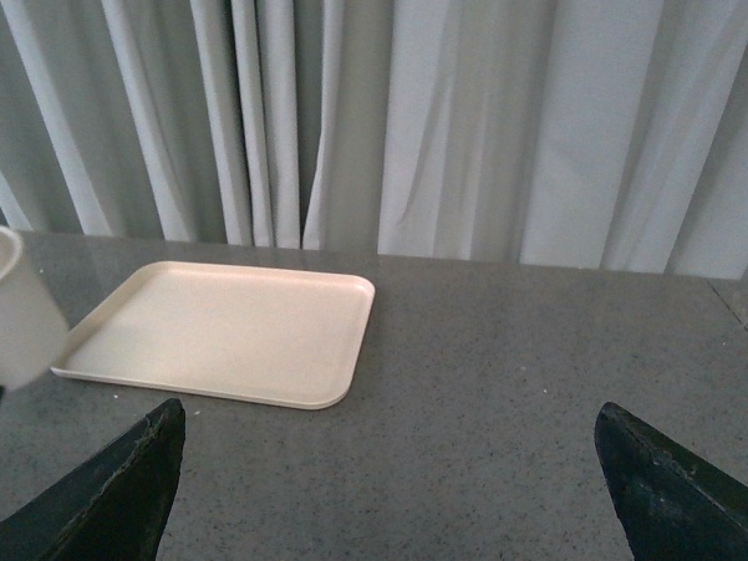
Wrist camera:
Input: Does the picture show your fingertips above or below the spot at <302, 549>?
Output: Above.
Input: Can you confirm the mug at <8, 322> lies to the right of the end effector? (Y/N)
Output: N
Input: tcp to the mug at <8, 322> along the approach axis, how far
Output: Roughly 22 centimeters.
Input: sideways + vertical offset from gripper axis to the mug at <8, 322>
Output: 25 centimeters to the left and 12 centimeters down.
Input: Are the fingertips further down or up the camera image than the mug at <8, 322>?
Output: Down.
